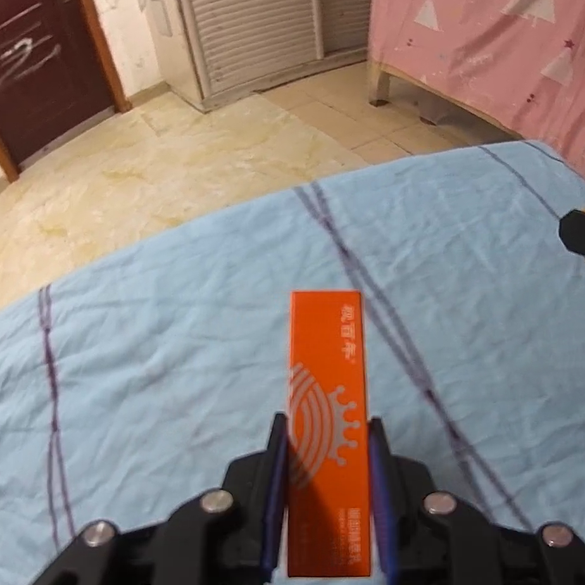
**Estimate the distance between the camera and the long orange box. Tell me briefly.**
4in.

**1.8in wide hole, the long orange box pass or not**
yes

